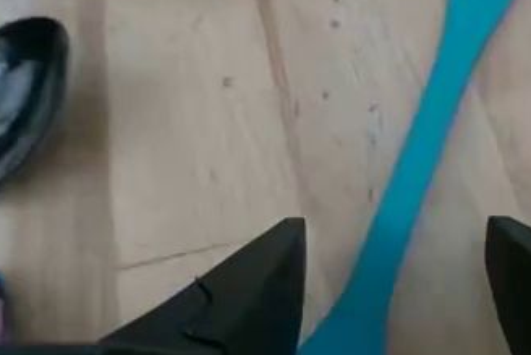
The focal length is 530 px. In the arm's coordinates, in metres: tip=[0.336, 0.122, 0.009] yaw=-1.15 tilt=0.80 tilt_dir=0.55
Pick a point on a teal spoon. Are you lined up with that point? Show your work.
Teal spoon: pixel (431, 130)
Where the gripper would land if it went straight down: (395, 245)
Error right in the image ≈ 0.010 m
Error up in the image ≈ 0.027 m
Image right, in the arm's axes = (cos(yaw), sin(yaw)) = (cos(-1.15), sin(-1.15)) = (0.408, -0.913)
Image up, in the arm's axes = (-sin(yaw), cos(yaw)) = (0.913, 0.408)
Move = error right * image right + error up * image up = 0.010 * (0.408, -0.913) + 0.027 * (0.913, 0.408) = (0.029, 0.002) m
Goal = tip + move = (0.336, 0.122) + (0.029, 0.002) = (0.365, 0.124) m
Length of the move = sqrt(0.029^2 + 0.002^2) = 0.029 m
Lined up (within 0.02 m)? 0.029 >= 0.02, so no
